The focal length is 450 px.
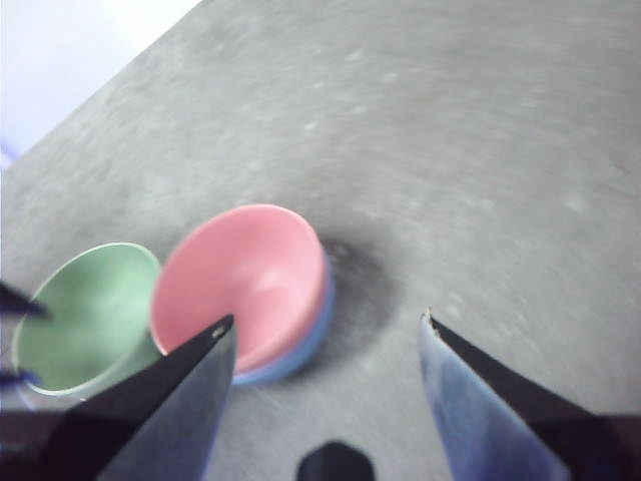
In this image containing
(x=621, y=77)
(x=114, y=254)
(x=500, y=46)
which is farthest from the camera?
(x=500, y=46)

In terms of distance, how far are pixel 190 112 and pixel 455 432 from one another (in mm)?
666

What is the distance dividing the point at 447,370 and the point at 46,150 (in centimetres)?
81.4

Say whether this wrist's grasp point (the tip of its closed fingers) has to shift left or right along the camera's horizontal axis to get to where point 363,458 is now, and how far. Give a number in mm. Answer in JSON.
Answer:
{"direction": "right", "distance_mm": 27}

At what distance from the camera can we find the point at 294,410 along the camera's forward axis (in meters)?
0.38

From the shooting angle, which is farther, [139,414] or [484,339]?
[484,339]

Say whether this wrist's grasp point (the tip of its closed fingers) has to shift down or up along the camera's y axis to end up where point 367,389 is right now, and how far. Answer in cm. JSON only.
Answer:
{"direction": "down", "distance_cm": 9.9}

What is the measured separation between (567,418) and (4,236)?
74.6cm

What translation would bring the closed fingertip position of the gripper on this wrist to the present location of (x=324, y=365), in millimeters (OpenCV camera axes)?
(-4, 85, 265)

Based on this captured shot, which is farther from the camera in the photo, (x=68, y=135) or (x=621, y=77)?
(x=68, y=135)

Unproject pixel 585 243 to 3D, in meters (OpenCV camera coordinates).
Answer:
(0.223, 0.003, 0.394)

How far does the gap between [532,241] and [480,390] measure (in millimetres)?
354

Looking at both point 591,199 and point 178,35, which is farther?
point 178,35

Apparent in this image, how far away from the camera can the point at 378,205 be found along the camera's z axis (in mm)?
483

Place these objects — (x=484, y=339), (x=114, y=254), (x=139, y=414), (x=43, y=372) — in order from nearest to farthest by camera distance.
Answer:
1. (x=139, y=414)
2. (x=484, y=339)
3. (x=43, y=372)
4. (x=114, y=254)

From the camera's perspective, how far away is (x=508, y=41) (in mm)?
577

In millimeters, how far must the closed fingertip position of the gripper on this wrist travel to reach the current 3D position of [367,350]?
273

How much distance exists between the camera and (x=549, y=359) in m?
0.35

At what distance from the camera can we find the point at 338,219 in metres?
0.49

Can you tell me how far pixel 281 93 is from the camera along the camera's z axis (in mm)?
648

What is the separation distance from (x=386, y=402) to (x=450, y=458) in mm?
270

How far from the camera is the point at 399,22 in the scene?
670 millimetres

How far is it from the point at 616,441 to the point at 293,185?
0.49m

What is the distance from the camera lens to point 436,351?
0.11 meters

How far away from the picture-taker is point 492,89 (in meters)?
0.54

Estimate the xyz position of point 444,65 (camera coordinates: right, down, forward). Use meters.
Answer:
(0.149, -0.224, 0.585)

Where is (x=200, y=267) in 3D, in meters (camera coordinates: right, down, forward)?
(-0.115, 0.025, 0.406)
